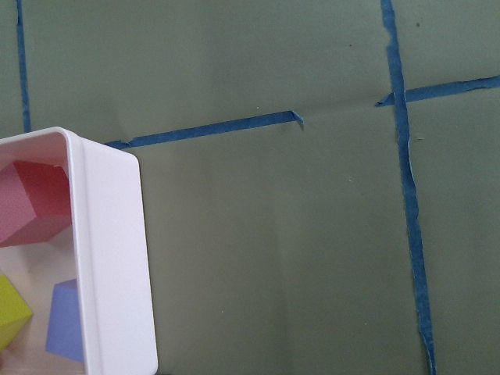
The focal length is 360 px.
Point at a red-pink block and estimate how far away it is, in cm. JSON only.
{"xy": [35, 210], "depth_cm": 33.0}
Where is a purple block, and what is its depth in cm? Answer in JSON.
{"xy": [65, 328], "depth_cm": 31.7}
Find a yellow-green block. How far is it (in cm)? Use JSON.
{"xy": [16, 312], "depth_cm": 39.4}
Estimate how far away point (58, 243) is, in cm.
39.9
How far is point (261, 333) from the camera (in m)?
0.332
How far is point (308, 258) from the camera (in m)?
0.322
